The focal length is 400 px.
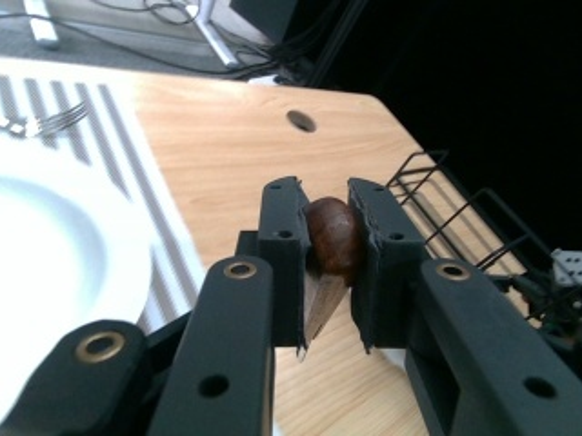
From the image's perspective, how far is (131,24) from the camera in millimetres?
1788

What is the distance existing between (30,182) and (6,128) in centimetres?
9.4

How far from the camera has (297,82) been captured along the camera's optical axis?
2.105 m

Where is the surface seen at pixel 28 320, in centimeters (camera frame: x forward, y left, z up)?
(25.5, 16.9, -6.6)

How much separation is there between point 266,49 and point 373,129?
165.7 cm

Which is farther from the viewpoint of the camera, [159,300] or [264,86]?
[264,86]

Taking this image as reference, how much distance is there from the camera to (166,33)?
187.3 centimetres

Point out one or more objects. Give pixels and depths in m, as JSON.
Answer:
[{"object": "rounded brown handle", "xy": [331, 238], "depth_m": 0.097}]

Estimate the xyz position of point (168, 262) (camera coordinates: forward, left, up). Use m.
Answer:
(0.336, 0.104, -0.038)

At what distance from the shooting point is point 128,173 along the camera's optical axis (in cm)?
37.9

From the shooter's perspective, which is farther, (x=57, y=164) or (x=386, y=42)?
(x=386, y=42)

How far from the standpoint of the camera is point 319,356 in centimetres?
33.9

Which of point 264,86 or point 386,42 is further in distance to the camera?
point 386,42

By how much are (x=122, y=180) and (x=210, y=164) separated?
0.100 metres

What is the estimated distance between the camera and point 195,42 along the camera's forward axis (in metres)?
1.937

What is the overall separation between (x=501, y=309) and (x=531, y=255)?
1.404 metres

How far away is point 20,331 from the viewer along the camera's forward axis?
249 mm

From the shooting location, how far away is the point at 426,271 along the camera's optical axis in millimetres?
76
